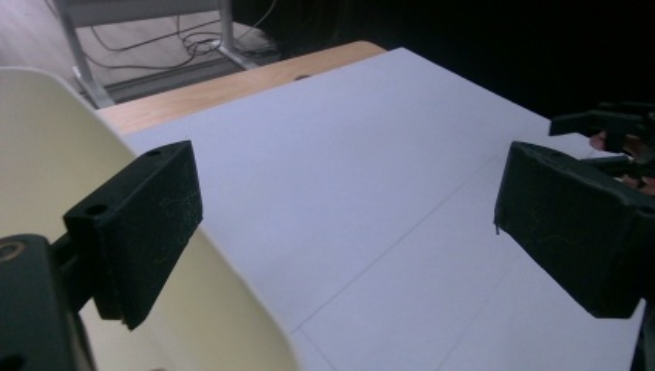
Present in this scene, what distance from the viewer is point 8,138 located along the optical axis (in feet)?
0.689

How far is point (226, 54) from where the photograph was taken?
6.656 ft

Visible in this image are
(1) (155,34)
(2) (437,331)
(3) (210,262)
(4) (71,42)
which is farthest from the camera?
(1) (155,34)

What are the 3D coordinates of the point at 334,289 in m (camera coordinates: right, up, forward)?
(0.006, -0.087, 0.279)

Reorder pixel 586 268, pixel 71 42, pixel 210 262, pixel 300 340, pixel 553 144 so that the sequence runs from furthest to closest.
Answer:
pixel 71 42 > pixel 553 144 > pixel 300 340 > pixel 210 262 > pixel 586 268

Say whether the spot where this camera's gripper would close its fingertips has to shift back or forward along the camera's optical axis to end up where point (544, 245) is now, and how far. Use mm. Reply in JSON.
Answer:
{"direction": "back", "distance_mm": 30}

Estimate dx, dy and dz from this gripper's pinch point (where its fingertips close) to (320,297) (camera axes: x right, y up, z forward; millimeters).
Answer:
(-10, -95, 164)

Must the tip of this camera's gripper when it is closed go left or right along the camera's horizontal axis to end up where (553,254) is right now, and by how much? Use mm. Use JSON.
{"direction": "right", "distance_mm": 47}

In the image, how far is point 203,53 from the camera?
203.9cm

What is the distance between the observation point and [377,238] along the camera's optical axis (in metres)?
0.326

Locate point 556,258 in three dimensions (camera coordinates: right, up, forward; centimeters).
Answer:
(5.2, -1.7, 7.5)

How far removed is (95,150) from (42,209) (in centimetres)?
9.0

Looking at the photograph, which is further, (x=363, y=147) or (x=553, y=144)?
(x=553, y=144)

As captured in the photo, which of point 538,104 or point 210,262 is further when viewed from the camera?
point 538,104

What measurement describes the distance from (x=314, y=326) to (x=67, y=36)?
5.651 ft

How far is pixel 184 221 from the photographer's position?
0.087m

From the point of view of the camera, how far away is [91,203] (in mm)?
62

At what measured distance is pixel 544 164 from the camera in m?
0.077

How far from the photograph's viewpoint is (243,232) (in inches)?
12.01

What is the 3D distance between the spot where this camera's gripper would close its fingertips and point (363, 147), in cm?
32.9

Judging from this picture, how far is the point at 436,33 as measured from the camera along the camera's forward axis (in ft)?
4.285

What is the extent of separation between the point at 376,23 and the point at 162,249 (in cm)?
161.4

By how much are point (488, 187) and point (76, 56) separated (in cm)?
177.6

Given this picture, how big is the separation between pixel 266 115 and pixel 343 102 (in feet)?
0.409

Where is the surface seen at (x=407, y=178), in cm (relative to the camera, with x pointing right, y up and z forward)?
(9.5, 0.9, 40.2)

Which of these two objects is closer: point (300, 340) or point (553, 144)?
point (300, 340)

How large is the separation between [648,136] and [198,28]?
249.4cm
